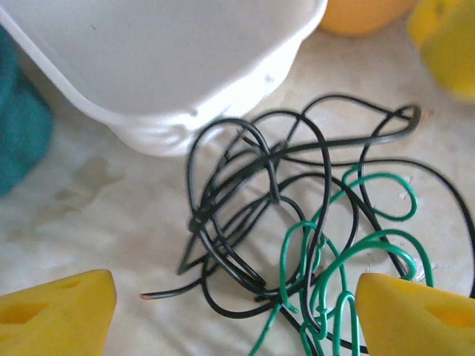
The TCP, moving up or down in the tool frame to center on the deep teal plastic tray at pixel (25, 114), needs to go 35 millimeters up.
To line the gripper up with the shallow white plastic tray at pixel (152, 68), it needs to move 62 millimeters to the left.
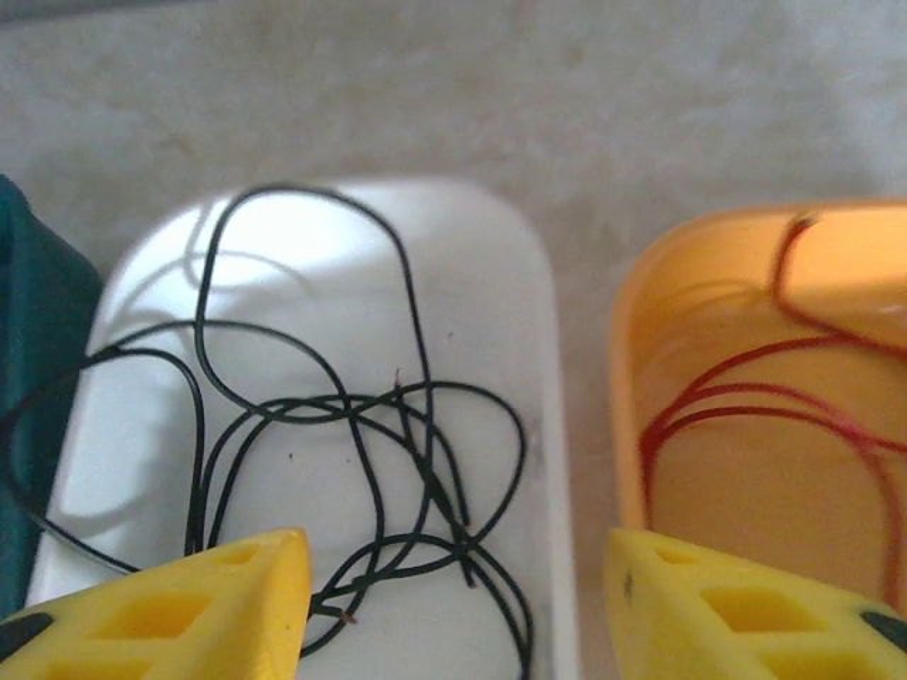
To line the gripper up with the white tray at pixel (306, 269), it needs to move 67 millimeters to the left.
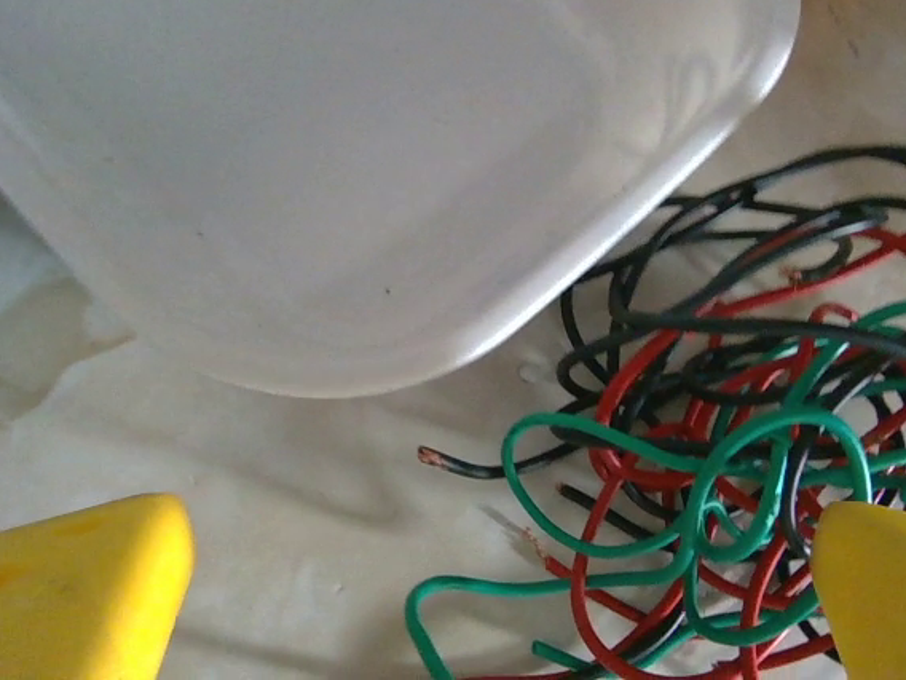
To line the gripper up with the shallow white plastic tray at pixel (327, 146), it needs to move 50 millimeters to the left.
